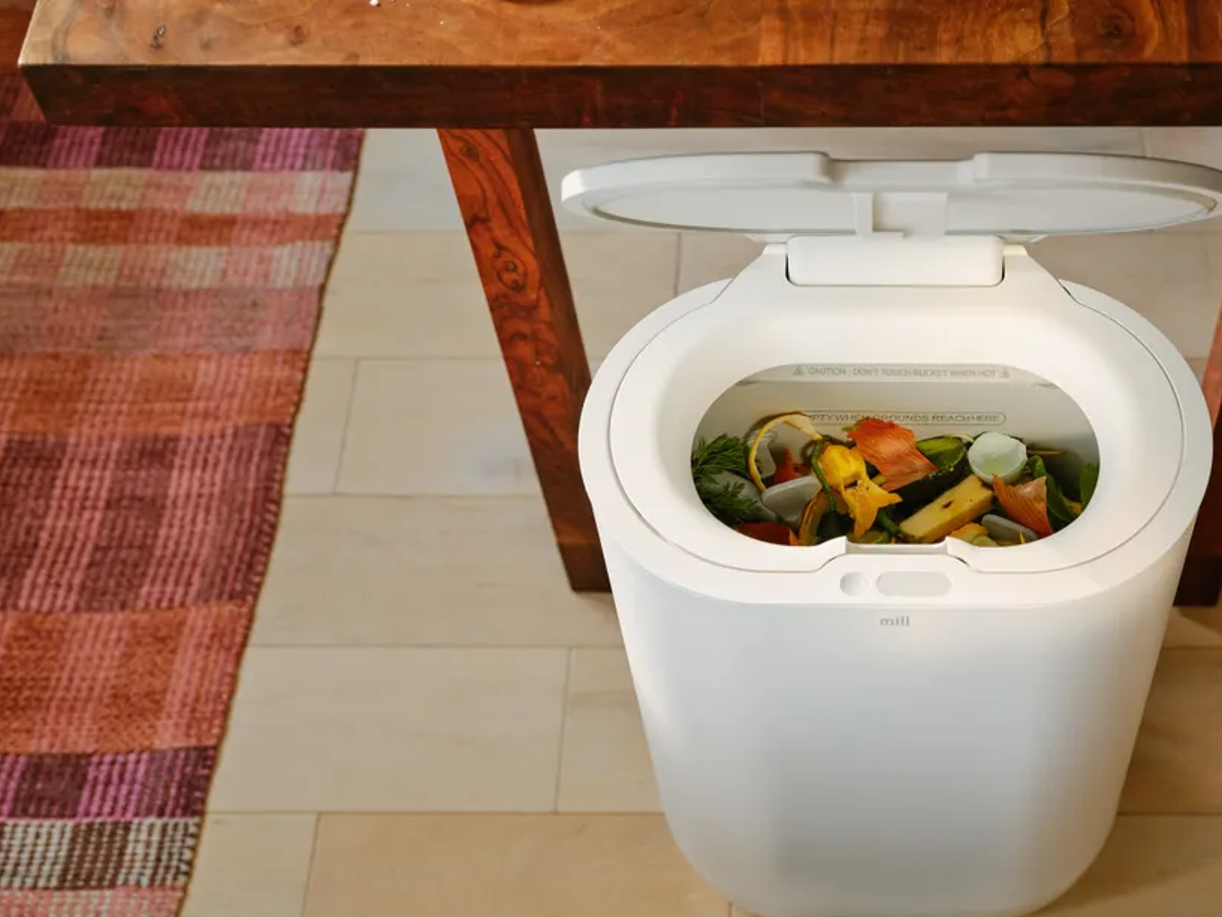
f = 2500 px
From where the picture was taken, the bin rim is about 5.9 feet away.
The camera sees the white compost bin at a depth of 5.4 feet.
The distance between the lens and the open bin lid is 5.5 feet.
The distance from the bin rim near (x=931, y=338) to the open bin lid near (x=902, y=195) is 0.5 feet.
Straight-line distance, the white compost bin near (x=893, y=649) to point (x=84, y=207): 4.1 feet.
Point (x=473, y=667) appears at a camera distance of 7.2 feet.
Relative to the camera, point (x=1197, y=642) sits at a depth of 7.3 feet.
